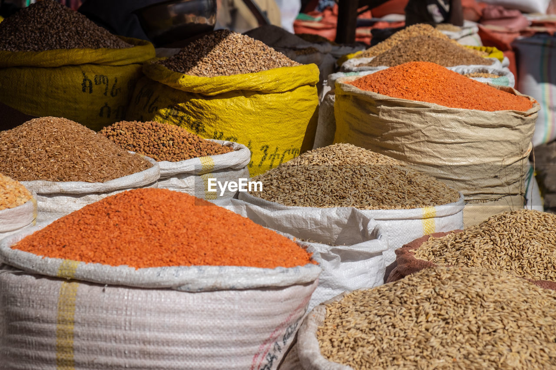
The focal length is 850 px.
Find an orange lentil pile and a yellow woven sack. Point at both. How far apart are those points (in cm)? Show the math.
Orange lentil pile: at (161, 235), depth ≈ 138.8 cm
Yellow woven sack: at (236, 109), depth ≈ 205.9 cm
Difference in the image plane ≈ 28.1 cm
Depth difference = 205.9 − 138.8 = 67.1 cm
Straight-line distance = √(difference in the image plane² + depth difference²) = √(28.1² + 67.1²) = 72.7 cm
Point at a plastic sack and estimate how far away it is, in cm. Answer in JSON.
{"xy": [385, 219], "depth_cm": 167.9}
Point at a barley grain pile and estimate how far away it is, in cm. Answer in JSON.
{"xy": [352, 182], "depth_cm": 178.3}
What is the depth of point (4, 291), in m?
1.357
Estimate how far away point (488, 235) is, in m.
1.613
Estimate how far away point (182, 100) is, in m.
2.078
